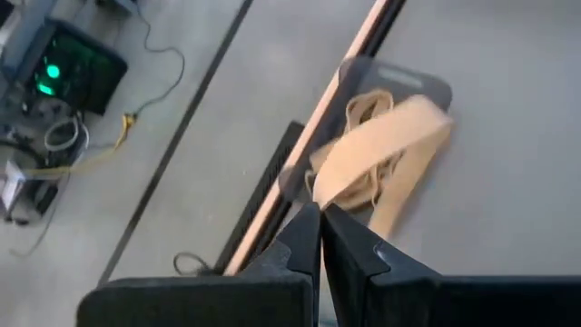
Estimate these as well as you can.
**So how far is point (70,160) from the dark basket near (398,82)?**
2728 millimetres

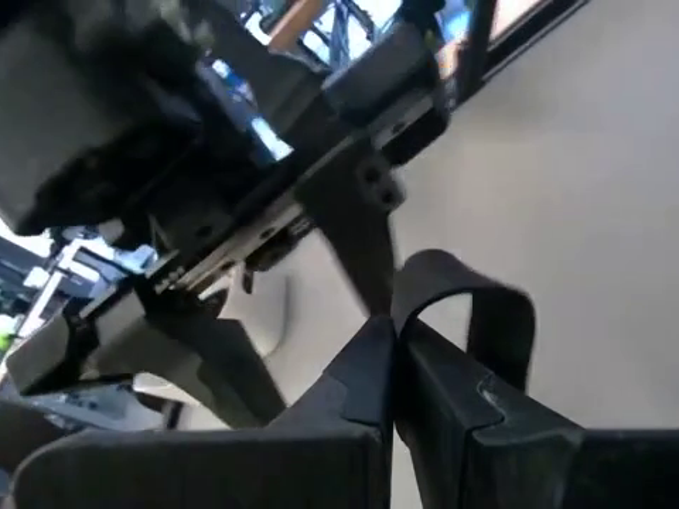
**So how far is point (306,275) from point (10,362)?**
394 millimetres

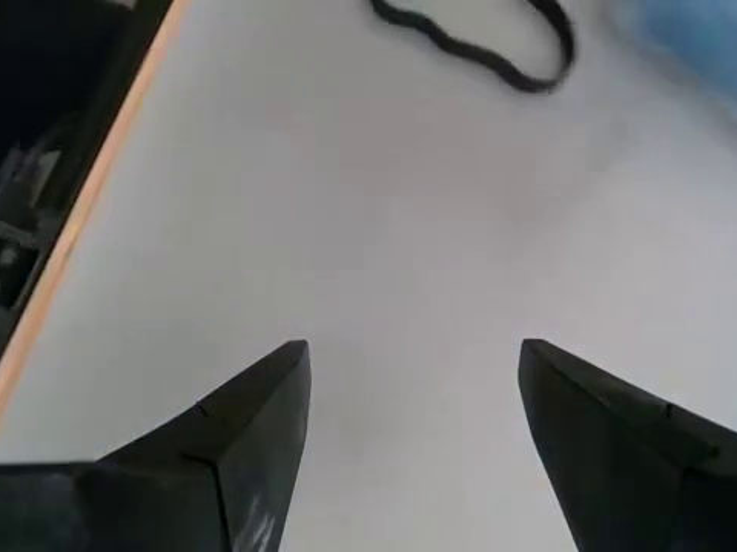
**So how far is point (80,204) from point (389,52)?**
210 millimetres

